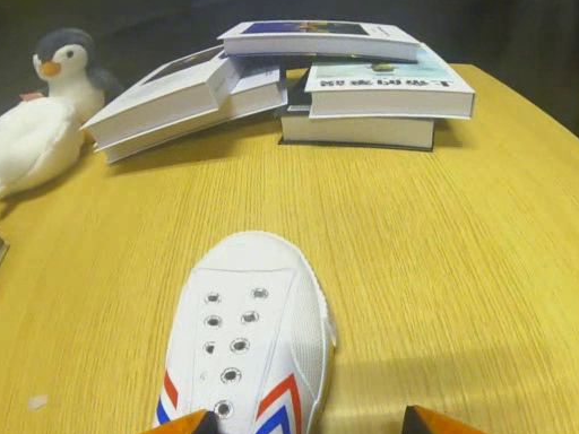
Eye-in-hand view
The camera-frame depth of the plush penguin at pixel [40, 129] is 40.6 cm.
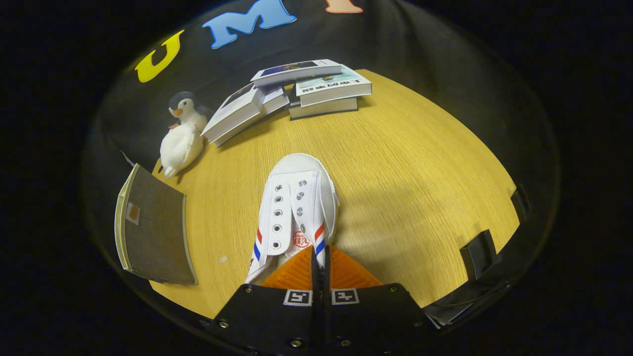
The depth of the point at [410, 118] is 29.0 cm.
